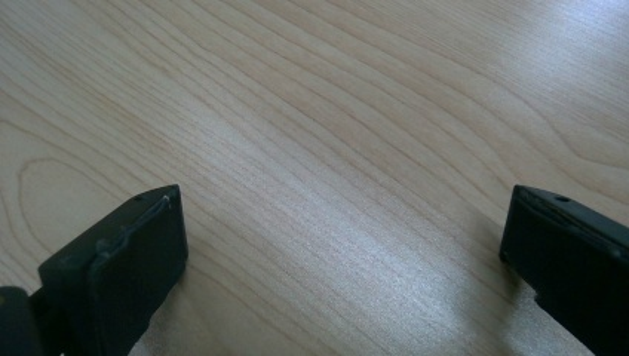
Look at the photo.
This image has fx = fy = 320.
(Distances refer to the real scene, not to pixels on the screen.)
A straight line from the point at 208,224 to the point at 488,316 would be 8.6 cm long.
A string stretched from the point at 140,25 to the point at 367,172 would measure 12.1 cm.
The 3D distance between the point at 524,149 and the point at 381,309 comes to 7.6 cm.
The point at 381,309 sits 9.0 cm from the camera.
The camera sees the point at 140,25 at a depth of 14.3 cm.
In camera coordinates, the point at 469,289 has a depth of 9.2 cm.
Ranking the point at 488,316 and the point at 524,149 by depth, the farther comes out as the point at 524,149.
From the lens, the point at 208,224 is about 10.2 cm away.
